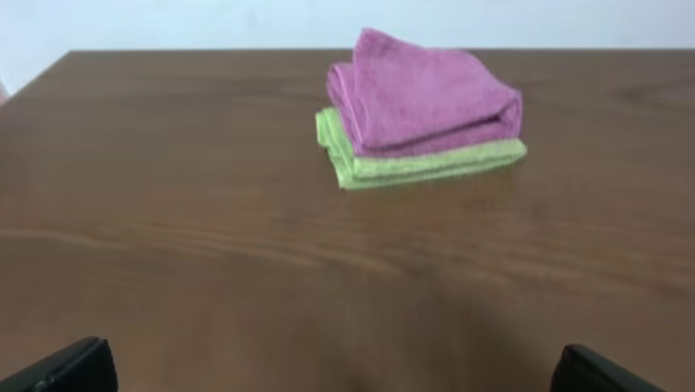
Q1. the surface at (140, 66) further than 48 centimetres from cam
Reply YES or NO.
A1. YES.

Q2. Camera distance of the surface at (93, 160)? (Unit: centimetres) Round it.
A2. 47 centimetres.

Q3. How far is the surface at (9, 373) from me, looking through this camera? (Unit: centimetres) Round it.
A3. 30 centimetres.

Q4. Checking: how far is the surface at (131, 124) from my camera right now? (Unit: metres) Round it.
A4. 0.51 metres.

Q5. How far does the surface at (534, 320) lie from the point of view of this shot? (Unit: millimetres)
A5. 304 millimetres.

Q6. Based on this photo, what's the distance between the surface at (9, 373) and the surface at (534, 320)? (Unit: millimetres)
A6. 340 millimetres.

